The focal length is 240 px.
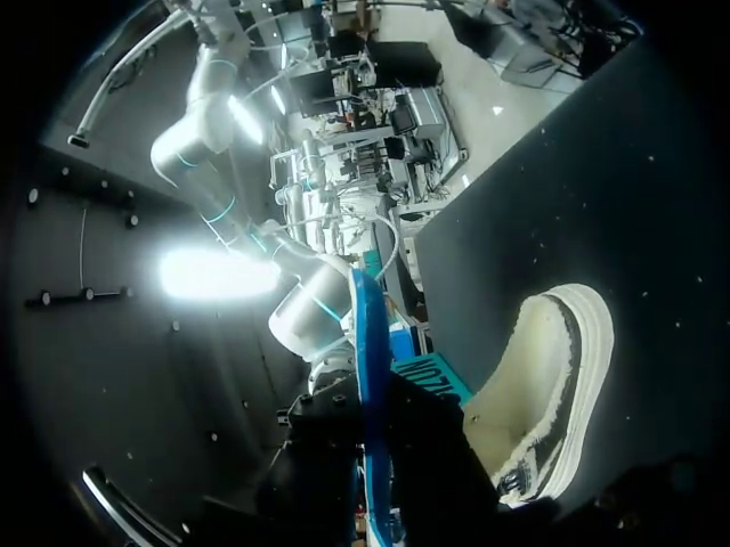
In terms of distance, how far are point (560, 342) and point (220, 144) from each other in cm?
56.5

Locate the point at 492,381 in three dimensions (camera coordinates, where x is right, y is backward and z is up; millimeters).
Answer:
(98, -168, -83)

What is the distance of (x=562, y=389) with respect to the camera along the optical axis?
0.10 meters

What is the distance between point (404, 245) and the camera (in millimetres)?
1265

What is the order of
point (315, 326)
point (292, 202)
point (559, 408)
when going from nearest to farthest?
point (559, 408), point (315, 326), point (292, 202)

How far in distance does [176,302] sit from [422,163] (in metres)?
2.58

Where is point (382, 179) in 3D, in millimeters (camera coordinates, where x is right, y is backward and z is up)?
(135, -3101, 1383)

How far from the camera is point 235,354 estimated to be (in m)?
2.25

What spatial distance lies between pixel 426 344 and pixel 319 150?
1.54 metres

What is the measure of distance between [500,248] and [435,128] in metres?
1.70

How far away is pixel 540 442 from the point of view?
0.10m

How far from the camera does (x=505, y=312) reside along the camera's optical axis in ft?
0.85

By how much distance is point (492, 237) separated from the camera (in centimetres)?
26.4

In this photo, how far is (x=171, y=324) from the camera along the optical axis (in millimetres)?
1472

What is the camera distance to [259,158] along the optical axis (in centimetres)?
329.2

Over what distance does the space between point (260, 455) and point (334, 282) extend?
2934 millimetres

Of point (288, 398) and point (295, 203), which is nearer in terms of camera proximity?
point (295, 203)

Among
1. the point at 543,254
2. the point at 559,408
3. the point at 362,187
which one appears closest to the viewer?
the point at 559,408

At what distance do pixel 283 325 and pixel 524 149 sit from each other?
0.38 m

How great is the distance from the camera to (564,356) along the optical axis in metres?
0.10

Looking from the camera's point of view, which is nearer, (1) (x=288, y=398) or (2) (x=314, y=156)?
(2) (x=314, y=156)

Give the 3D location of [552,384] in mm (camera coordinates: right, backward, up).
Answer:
(113, -109, -66)
